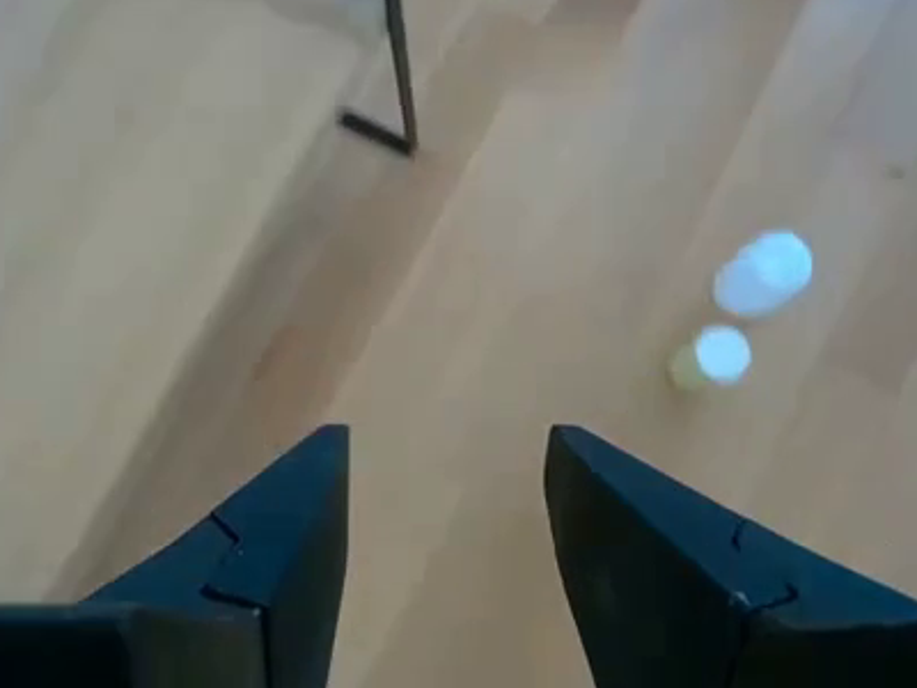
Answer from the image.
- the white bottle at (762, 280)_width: 35 millimeters
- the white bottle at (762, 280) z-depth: 381 millimeters
